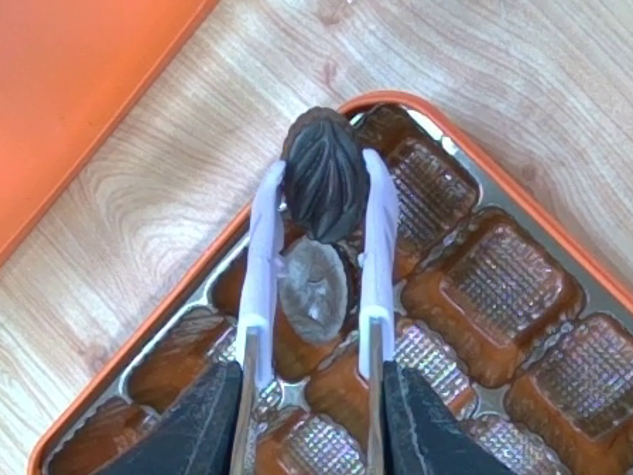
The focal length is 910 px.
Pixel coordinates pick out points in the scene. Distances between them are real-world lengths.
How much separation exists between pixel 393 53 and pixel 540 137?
0.193 ft

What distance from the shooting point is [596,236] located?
30.5cm

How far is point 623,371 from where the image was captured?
0.861ft

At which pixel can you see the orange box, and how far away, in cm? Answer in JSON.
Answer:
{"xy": [486, 294], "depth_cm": 28.8}

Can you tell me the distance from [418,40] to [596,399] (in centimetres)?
13.5

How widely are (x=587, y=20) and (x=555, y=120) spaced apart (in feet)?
0.111

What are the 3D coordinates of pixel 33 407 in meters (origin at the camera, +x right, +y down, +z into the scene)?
(-0.114, 0.069, 0.362)

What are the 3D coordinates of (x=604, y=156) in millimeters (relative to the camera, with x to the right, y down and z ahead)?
(95, -27, 304)

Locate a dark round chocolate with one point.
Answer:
(328,173)

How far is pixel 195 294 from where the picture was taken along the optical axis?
0.286m

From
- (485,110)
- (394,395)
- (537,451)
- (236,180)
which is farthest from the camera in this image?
(236,180)

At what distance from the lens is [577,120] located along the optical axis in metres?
0.306

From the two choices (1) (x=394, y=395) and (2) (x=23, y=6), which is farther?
(2) (x=23, y=6)

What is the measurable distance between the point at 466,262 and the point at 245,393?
0.173 m

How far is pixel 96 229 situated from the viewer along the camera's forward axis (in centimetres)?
35.3

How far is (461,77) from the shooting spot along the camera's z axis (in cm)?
31.5

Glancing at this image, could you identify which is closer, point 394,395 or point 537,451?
point 394,395

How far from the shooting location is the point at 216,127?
0.339 m

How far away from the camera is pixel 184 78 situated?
34.2 cm
